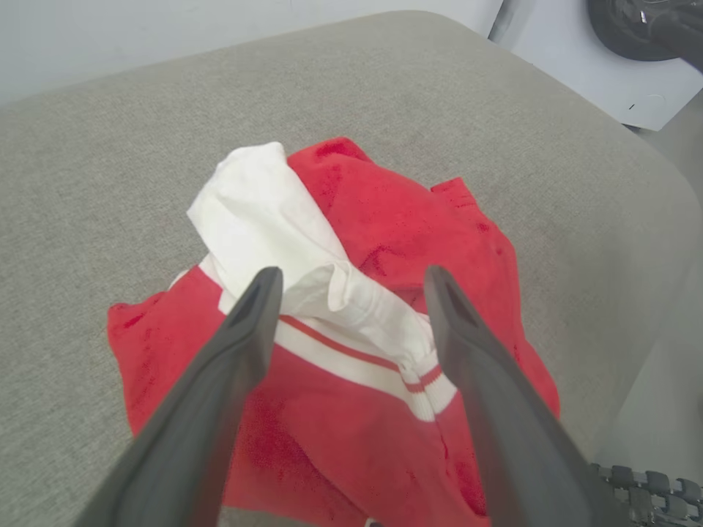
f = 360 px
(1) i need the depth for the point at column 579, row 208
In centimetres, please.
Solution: 32.0 centimetres
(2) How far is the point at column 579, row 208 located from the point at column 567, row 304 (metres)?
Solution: 0.110 metres
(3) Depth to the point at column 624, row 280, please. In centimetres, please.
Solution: 28.7 centimetres
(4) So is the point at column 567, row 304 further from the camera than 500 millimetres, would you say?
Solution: Nope
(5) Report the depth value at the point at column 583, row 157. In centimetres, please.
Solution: 36.7 centimetres
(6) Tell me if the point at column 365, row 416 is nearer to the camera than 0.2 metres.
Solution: Yep
